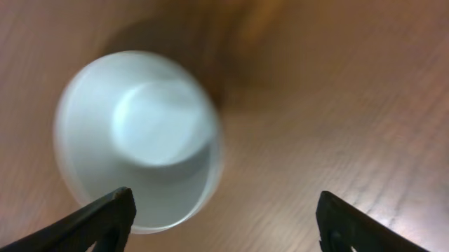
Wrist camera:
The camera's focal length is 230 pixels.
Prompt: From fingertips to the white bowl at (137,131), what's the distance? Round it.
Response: 5 inches

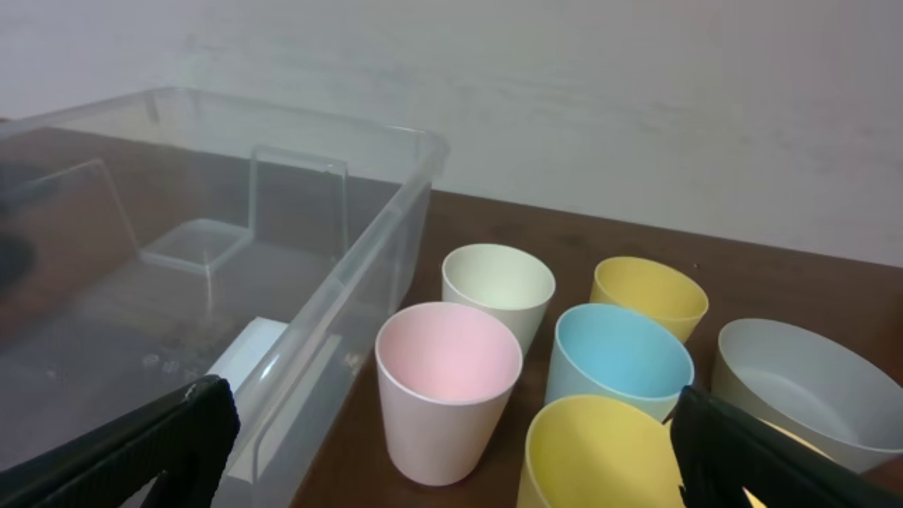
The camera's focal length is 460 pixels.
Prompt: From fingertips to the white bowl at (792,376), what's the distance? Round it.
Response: 15 inches

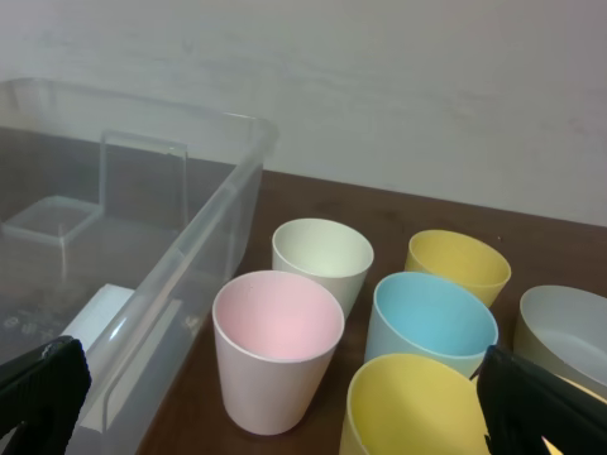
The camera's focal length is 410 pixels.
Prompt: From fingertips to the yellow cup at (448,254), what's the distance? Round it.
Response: 12 inches

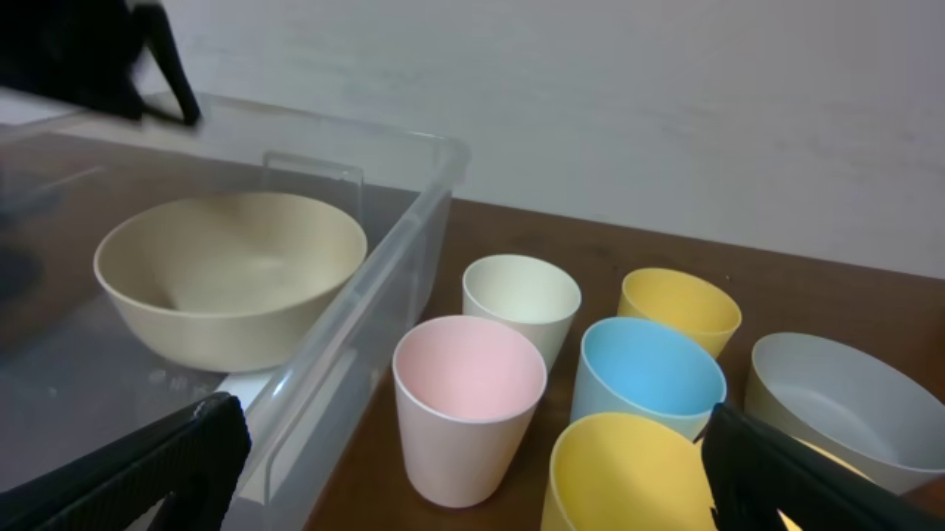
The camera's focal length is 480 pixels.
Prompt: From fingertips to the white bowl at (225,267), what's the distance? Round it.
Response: 14 inches

